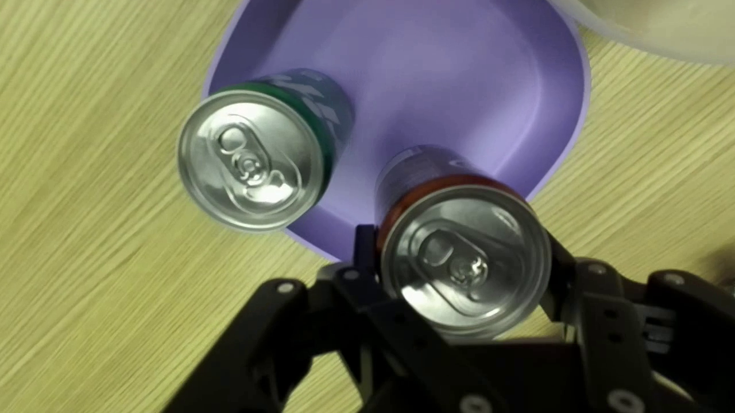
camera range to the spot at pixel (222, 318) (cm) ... 30.8
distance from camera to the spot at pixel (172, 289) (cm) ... 29.9
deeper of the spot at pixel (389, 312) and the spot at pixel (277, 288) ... spot at pixel (277, 288)
